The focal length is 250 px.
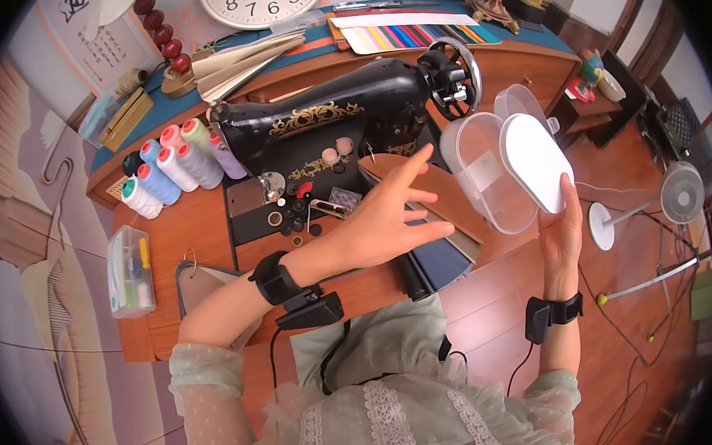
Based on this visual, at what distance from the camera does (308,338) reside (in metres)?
0.558

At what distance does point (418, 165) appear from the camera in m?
0.235

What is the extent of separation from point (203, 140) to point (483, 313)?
129.1 centimetres

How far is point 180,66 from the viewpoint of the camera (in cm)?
37.5

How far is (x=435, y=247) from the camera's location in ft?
1.046

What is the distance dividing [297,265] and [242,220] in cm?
25.2

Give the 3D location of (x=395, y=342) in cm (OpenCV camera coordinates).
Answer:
(8.5, 25.2, 48.5)

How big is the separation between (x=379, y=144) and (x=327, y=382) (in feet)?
1.465

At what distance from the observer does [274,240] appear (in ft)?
1.299

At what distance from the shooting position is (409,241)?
213 millimetres

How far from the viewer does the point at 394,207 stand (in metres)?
0.215

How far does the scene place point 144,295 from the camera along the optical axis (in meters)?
0.332

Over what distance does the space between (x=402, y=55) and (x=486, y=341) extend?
1148 mm

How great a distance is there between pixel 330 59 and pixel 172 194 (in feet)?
1.316

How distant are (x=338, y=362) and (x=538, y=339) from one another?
38.8 centimetres

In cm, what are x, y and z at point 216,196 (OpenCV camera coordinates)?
(-26.4, -5.1, 42.3)

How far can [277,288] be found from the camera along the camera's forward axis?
21.2 centimetres

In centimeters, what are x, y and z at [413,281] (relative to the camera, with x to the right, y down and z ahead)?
(7.5, 7.8, 32.0)
